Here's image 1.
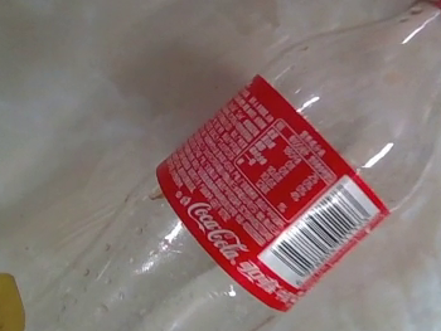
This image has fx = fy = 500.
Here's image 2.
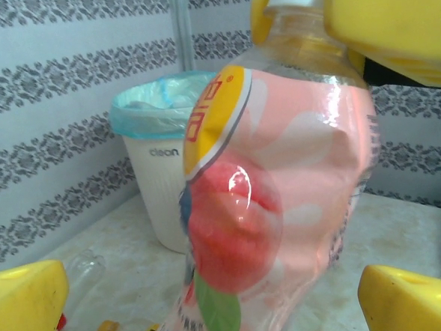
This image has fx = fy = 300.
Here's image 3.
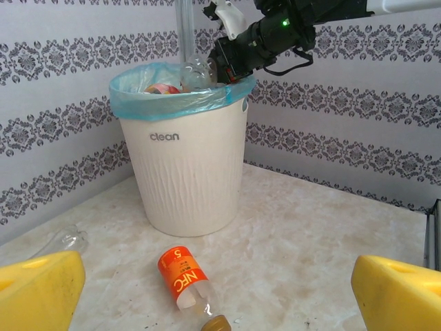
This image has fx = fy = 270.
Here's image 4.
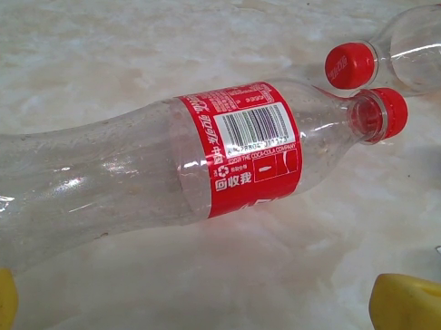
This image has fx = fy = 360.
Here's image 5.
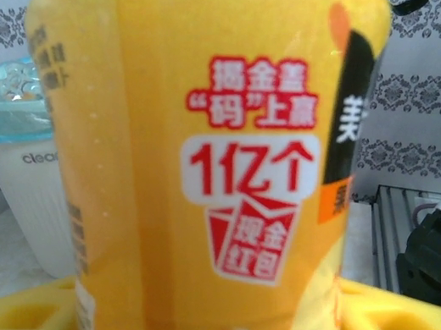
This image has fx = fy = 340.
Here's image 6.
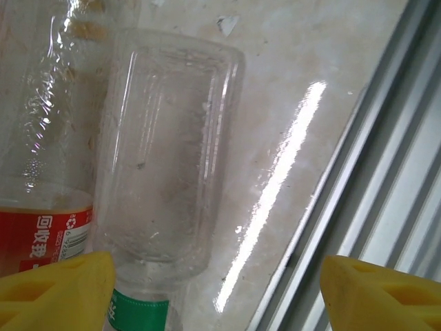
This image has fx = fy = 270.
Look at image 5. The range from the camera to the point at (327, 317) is 6.5 centimetres.
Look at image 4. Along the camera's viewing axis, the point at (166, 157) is 15.0 centimetres out.
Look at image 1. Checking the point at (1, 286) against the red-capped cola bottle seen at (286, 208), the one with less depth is the point at (1, 286).
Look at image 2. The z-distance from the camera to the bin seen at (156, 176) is 49.1 centimetres.
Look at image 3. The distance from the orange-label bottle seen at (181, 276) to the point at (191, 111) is 24.8 centimetres.
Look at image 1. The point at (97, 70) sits 19.4 centimetres from the camera.
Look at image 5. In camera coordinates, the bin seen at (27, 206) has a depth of 42.1 centimetres.
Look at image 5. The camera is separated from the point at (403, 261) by 49.0 centimetres.
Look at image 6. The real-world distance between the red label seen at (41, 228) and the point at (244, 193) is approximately 11.0 centimetres.
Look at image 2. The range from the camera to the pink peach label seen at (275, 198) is 8.4 centimetres.
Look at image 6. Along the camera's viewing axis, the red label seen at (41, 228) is 10.5 centimetres out.
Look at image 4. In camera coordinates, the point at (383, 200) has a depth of 21.4 centimetres.
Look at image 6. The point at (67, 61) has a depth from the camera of 15.4 centimetres.
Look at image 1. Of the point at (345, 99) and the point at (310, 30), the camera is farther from the point at (310, 30).
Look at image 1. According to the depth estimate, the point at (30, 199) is 20.3 centimetres from the camera.
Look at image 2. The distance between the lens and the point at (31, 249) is 59.5 centimetres.
